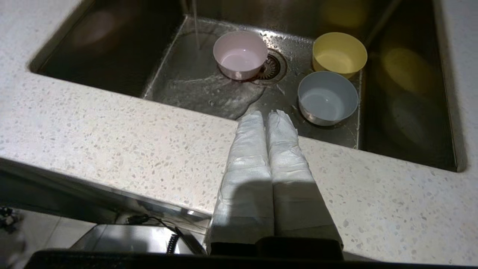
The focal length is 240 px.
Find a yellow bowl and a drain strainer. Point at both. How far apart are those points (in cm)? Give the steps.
Yellow bowl: pixel (339, 51), depth ≈ 57.1 cm
Drain strainer: pixel (273, 71), depth ≈ 57.7 cm
Gap across the image ≈ 16.5 cm
Depth gap = 57.7 - 57.1 = 0.6 cm
Distance = sqrt(gap across the image^2 + depth gap^2) = sqrt(16.5^2 + 0.6^2) = 16.5 cm
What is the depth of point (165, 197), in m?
0.225
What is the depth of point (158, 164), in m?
0.240
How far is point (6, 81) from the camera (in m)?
0.283
